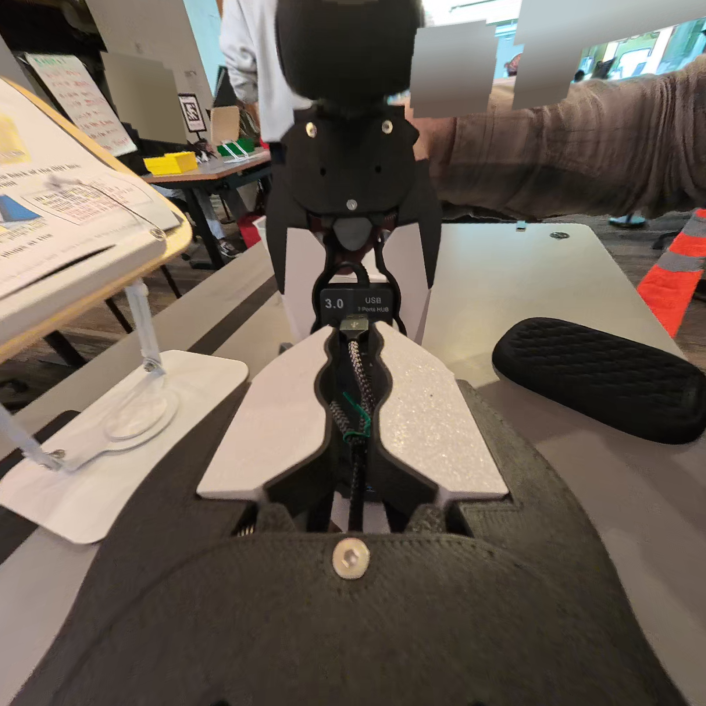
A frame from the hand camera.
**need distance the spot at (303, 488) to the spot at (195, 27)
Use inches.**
About 304.7 in

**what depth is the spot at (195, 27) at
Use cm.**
About 492.0 cm

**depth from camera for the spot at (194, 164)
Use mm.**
About 2212 mm

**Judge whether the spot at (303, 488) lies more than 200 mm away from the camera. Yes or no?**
No

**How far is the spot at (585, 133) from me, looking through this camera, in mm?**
About 233 mm

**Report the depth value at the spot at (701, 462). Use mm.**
About 244 mm

